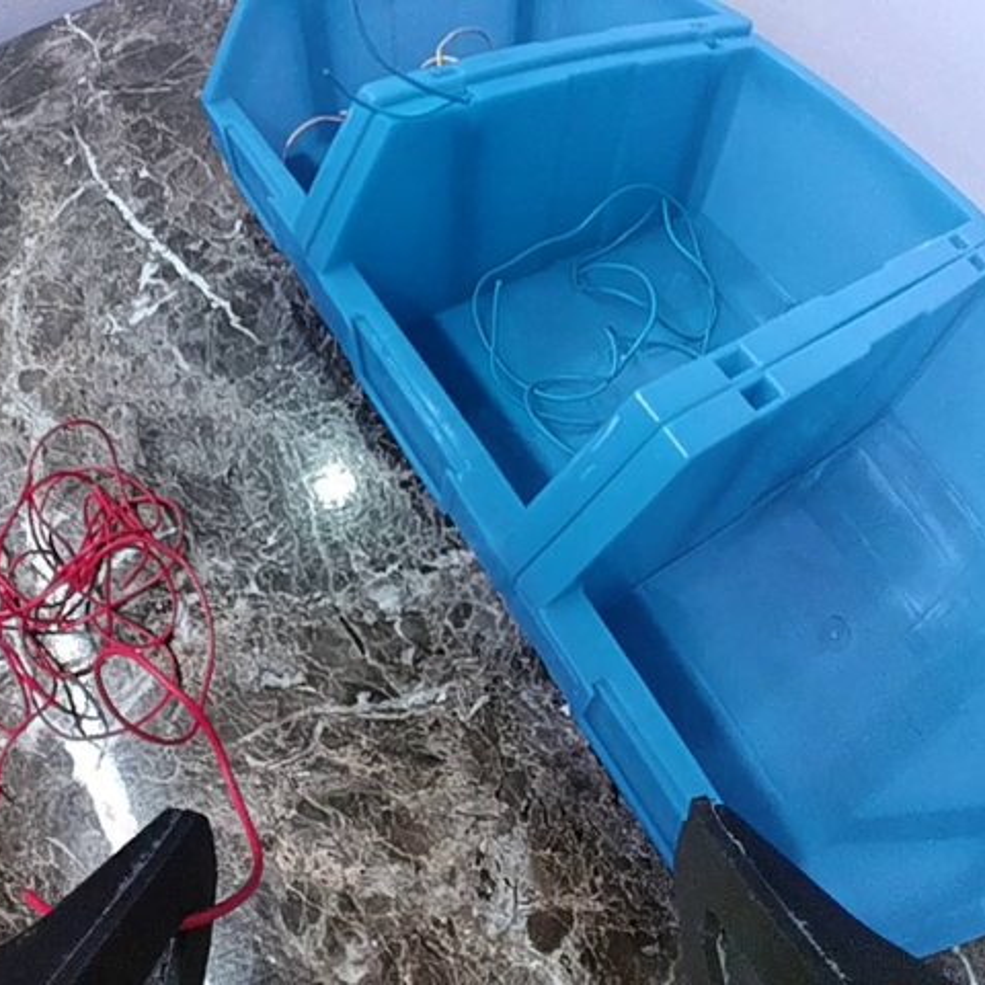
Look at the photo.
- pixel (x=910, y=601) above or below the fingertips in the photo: above
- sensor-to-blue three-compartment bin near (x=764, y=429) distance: 18 cm
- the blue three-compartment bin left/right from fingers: right by 9 cm
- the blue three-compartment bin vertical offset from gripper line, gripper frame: up by 3 cm
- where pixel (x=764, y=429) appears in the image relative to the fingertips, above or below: above
